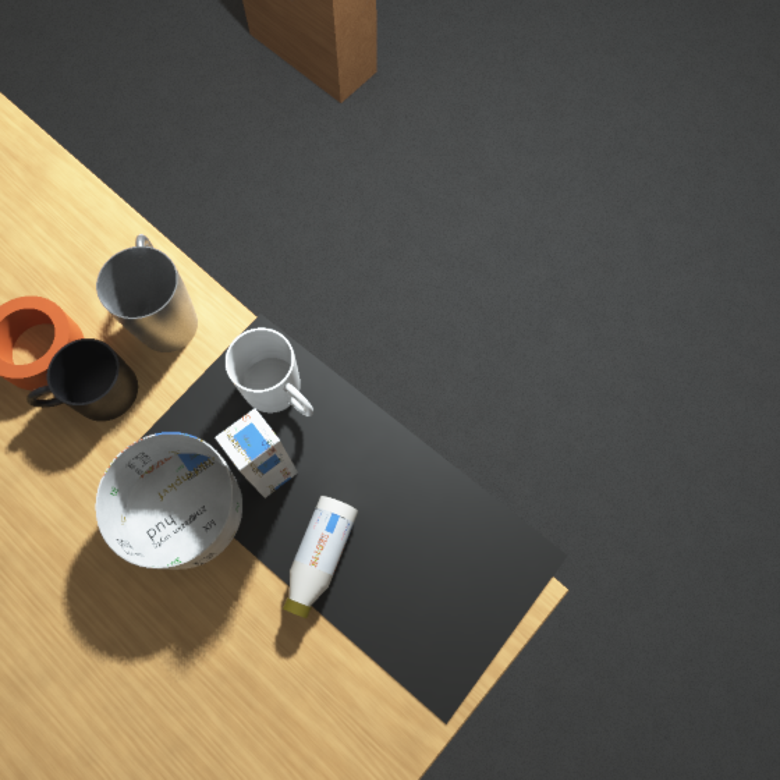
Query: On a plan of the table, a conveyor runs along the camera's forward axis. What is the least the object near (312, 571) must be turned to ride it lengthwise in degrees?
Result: 19
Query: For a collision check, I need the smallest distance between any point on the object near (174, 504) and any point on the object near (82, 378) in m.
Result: 0.074
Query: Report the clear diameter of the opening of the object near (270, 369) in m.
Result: 0.075
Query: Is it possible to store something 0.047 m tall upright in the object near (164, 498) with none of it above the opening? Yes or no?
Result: Yes
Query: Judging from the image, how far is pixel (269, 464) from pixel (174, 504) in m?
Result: 0.172
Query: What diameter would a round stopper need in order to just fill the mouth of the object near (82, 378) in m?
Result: 0.079
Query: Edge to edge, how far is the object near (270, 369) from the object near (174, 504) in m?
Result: 0.072
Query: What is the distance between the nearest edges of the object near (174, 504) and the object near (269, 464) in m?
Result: 0.010
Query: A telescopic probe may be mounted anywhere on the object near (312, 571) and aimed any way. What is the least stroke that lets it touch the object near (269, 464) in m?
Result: 0.046
